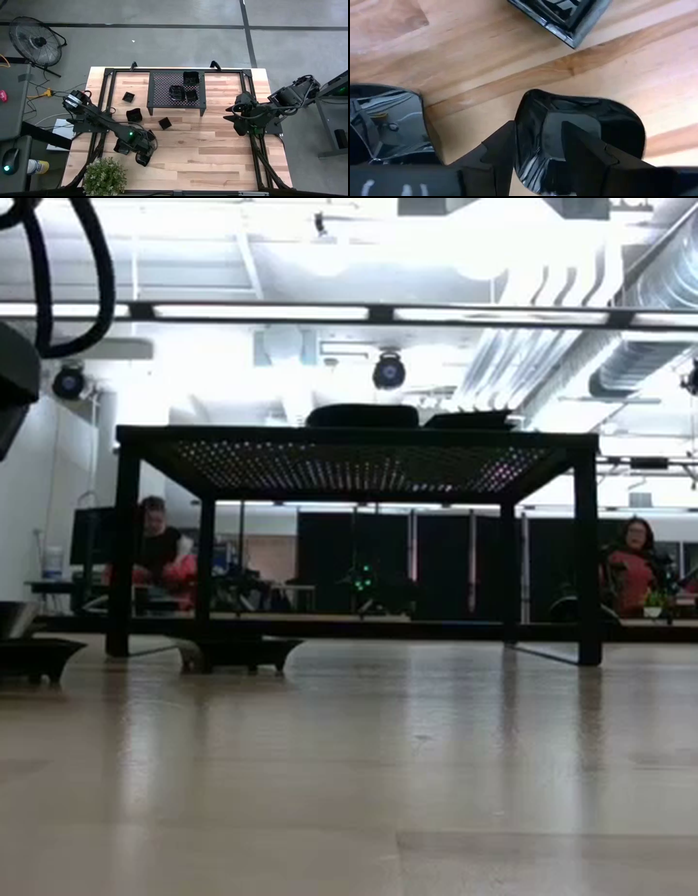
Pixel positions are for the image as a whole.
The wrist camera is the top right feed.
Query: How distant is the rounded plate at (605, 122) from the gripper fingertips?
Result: My estimate: 3.8 centimeters.
